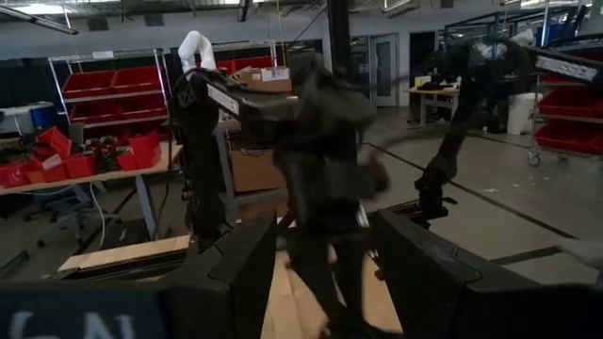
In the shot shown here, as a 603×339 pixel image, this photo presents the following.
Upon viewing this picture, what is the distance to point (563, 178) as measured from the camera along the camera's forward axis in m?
3.169

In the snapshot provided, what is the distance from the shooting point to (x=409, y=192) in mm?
3170

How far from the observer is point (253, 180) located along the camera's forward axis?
7.738ft

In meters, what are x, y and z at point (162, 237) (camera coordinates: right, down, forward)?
(-1.259, 0.584, 2.709)

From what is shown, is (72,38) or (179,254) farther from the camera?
(72,38)

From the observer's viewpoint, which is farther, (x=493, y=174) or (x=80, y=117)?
(x=80, y=117)

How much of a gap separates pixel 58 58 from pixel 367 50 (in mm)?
4582

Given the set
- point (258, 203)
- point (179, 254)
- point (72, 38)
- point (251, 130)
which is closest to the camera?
point (251, 130)

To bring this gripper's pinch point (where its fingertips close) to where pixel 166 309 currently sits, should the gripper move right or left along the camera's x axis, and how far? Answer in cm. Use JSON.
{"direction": "left", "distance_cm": 2.6}

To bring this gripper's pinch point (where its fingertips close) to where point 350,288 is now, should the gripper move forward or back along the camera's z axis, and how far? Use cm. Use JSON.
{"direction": "forward", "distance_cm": 17.6}

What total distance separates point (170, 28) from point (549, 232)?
17.543 feet

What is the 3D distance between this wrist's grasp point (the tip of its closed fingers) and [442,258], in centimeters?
4.6

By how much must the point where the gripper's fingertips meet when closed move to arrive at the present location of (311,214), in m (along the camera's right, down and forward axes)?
(-0.002, 0.023, 0.196)

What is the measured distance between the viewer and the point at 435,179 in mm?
807

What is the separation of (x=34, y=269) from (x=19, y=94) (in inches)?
110.82

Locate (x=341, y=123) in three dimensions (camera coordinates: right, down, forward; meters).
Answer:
(0.036, -0.047, 0.293)

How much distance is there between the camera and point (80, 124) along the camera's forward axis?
2959mm

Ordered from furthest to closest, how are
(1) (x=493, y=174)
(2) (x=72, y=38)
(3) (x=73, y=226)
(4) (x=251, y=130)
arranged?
(2) (x=72, y=38)
(1) (x=493, y=174)
(3) (x=73, y=226)
(4) (x=251, y=130)

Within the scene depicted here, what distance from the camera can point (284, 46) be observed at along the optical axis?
16.696 ft

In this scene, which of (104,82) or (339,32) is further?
(104,82)

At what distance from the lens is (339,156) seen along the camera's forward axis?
31.1cm

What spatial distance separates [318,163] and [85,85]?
4.807 m

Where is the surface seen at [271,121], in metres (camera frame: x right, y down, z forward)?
(-0.037, -0.059, 0.360)

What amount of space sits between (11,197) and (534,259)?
5477 millimetres

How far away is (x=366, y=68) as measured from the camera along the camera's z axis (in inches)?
210.38

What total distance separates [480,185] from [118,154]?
334.1cm

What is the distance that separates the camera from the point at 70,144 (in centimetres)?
208.2
